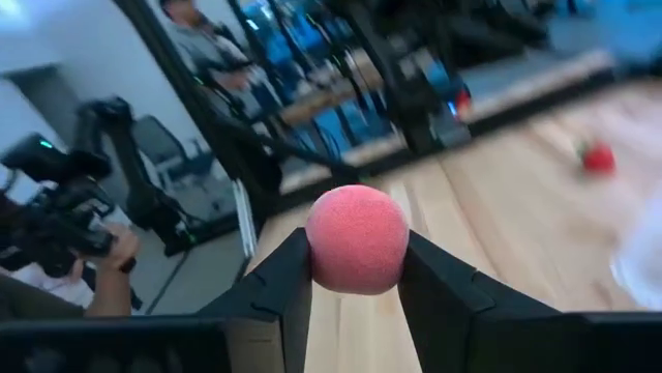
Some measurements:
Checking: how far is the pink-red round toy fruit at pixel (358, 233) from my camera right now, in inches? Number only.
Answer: 3.5
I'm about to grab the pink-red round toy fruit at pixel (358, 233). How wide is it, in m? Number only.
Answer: 0.028
